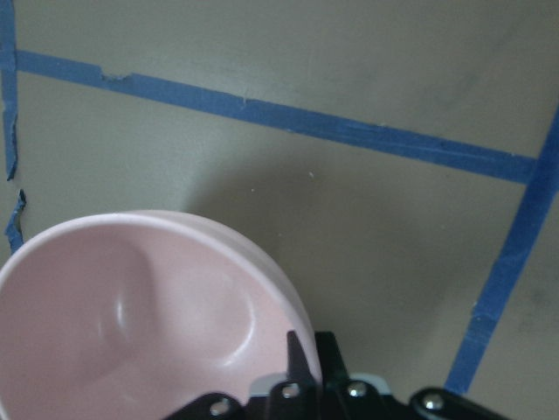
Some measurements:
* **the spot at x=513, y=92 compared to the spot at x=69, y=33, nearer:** The spot at x=513, y=92
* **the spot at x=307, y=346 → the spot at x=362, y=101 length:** 9.2 cm
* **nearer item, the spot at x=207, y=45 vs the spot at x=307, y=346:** The spot at x=307, y=346
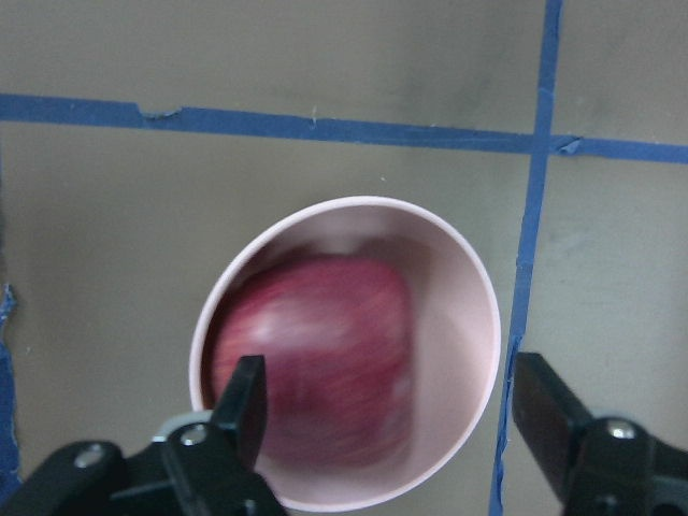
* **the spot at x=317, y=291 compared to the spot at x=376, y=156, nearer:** The spot at x=317, y=291
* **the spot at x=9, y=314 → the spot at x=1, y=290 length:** 1.0 cm
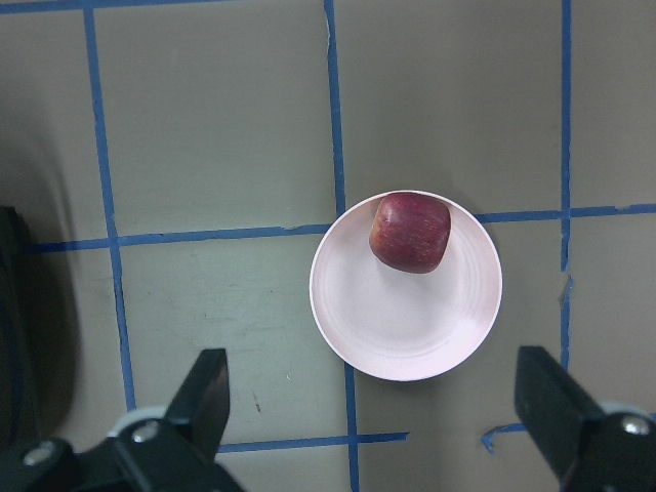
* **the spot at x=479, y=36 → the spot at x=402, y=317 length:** 30.2 cm
